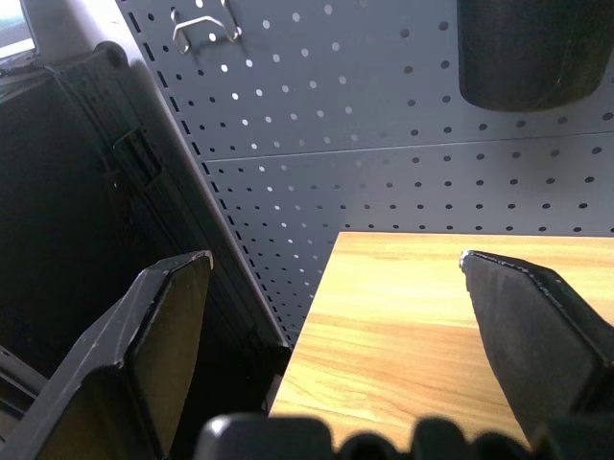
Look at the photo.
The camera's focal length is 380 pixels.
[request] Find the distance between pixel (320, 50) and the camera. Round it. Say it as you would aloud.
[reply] twenty-nine centimetres
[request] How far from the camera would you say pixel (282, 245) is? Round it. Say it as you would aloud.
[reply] forty-eight centimetres
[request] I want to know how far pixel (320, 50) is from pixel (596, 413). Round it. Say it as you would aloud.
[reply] twenty-eight centimetres
